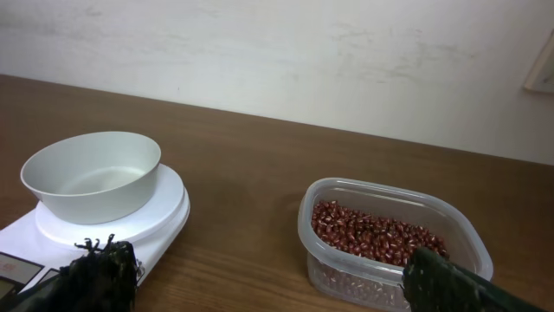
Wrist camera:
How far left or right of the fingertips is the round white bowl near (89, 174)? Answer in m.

0.216 m to the left

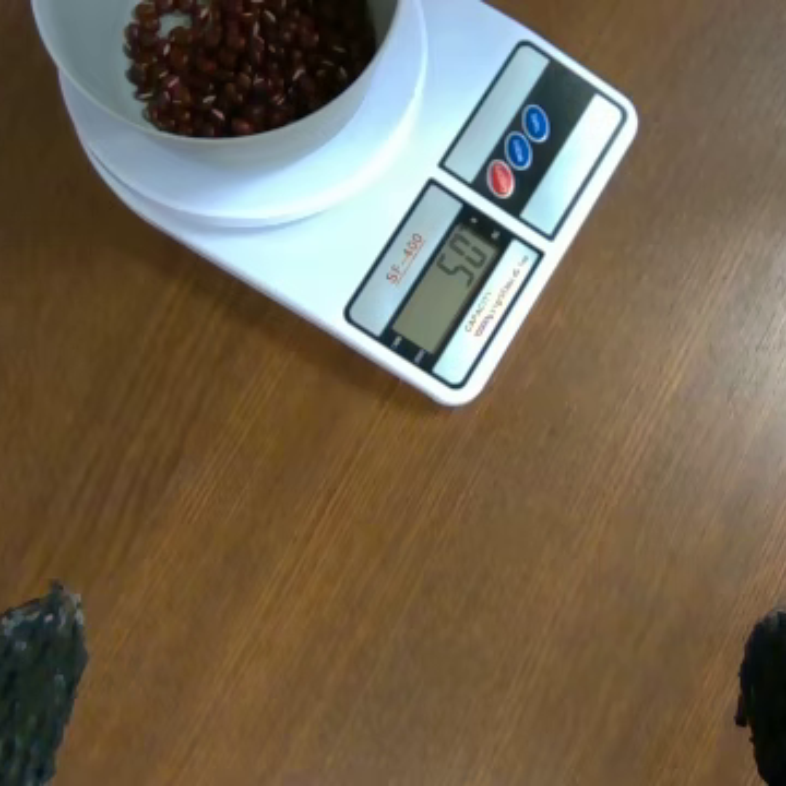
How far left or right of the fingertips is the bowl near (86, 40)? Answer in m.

0.117 m to the left

